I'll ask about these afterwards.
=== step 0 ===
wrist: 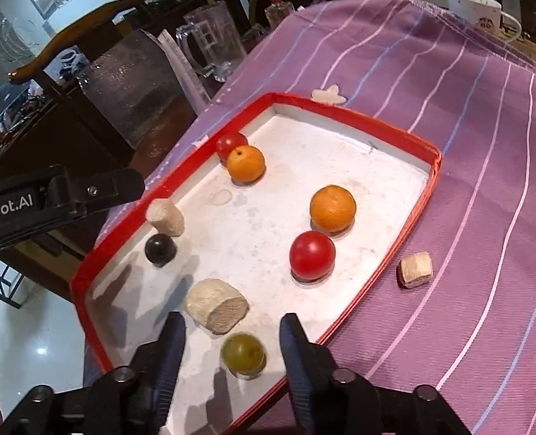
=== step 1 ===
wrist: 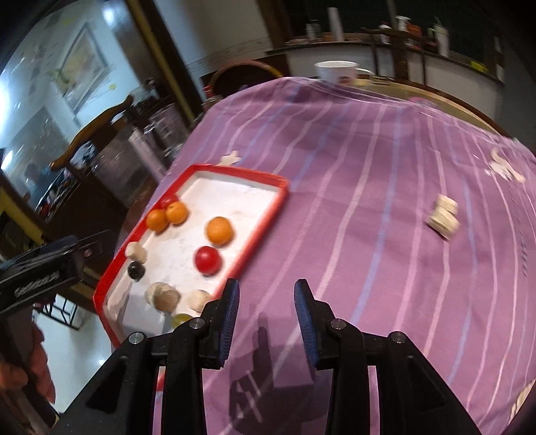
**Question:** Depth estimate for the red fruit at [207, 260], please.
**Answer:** About 8.5 inches.

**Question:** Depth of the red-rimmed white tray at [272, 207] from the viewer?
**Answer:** About 8.9 inches.

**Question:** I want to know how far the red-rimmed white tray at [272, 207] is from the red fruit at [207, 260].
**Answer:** About 3.6 inches.

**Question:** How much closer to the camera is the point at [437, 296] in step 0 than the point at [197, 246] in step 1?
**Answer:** 3.9 inches.

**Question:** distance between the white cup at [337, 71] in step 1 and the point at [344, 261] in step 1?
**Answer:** About 16.5 inches.

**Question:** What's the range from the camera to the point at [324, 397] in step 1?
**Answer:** About 5.0 inches.

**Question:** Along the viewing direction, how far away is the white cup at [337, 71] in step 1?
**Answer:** About 13.2 inches.

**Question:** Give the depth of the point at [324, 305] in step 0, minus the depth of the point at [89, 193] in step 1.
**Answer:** -11.7 inches.

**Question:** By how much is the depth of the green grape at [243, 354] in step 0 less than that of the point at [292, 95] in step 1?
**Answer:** 10.0 inches.

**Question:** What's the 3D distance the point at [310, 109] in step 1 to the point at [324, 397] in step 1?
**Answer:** About 19.8 inches.

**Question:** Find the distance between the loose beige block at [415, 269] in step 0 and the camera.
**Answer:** About 6.4 inches.

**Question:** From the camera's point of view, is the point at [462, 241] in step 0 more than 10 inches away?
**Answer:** No.

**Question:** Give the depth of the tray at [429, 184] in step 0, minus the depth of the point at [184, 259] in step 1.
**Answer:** -3.0 inches.

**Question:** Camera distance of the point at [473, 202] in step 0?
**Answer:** About 7.6 inches.

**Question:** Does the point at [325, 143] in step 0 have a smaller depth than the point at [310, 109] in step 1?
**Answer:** Yes.

